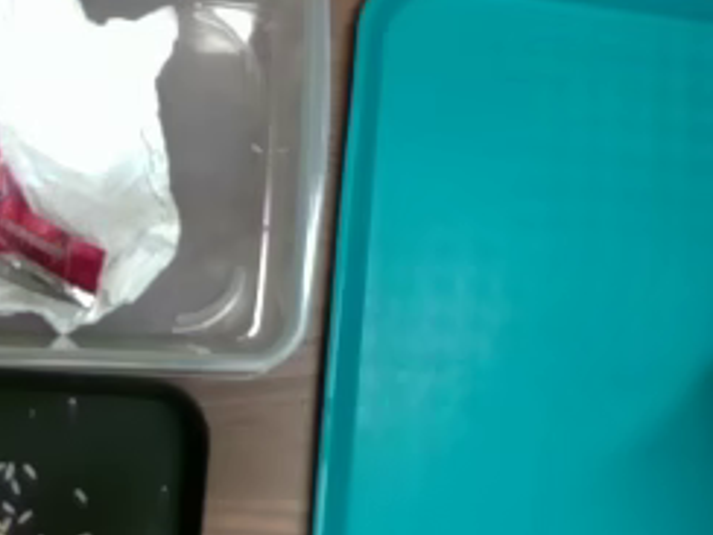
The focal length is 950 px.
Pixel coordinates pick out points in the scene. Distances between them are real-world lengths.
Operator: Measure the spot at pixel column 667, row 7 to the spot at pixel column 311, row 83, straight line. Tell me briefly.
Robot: About 231 mm apart.
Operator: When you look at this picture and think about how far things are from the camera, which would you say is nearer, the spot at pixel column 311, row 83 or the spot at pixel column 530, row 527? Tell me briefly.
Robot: That would be the spot at pixel column 311, row 83.
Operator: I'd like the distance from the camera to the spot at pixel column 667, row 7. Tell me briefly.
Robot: It's roughly 486 mm from the lens.
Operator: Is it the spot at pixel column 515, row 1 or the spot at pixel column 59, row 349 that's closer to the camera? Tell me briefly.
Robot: Closer: the spot at pixel column 59, row 349
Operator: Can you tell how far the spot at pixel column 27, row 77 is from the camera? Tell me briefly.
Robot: Estimated at 412 mm.
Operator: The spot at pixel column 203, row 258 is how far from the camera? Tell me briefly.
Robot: It's roughly 438 mm from the lens.
